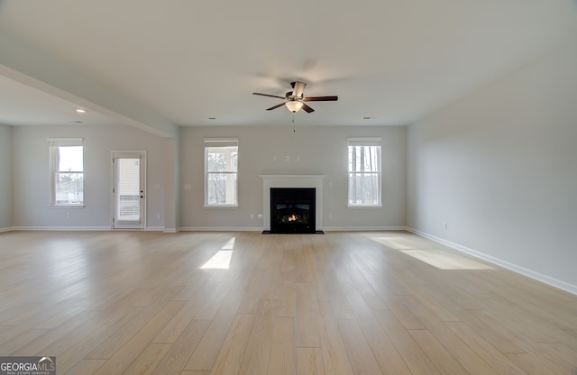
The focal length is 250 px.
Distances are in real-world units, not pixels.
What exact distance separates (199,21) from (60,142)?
6.88m

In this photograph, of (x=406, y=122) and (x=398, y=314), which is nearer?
(x=398, y=314)

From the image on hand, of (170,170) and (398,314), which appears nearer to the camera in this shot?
(398,314)

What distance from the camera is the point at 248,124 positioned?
658cm

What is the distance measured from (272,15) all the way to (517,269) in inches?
175

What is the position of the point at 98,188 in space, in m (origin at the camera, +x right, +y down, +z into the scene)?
(-5.07, 0.04, 6.80)

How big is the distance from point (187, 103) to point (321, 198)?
384 cm

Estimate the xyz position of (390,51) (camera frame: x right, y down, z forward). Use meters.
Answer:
(1.19, -1.58, 2.96)

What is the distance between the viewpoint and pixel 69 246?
16.5 feet

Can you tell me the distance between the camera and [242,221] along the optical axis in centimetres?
676

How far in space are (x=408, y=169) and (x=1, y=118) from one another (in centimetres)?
1004

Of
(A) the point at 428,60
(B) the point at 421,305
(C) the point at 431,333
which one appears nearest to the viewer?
(C) the point at 431,333

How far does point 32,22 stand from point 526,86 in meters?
5.68

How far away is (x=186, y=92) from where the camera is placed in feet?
14.0

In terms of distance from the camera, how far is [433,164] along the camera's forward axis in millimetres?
5570

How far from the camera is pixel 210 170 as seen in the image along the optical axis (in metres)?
6.83

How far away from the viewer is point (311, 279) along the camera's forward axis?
3230 millimetres

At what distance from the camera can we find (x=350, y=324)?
7.11ft

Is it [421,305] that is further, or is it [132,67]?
[132,67]

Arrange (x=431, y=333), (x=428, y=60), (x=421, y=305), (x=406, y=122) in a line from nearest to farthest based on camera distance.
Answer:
1. (x=431, y=333)
2. (x=421, y=305)
3. (x=428, y=60)
4. (x=406, y=122)

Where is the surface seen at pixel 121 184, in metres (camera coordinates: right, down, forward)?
(-4.48, -0.08, 6.80)

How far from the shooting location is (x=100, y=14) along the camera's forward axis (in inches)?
91.4

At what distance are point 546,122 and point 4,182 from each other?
11.1 meters
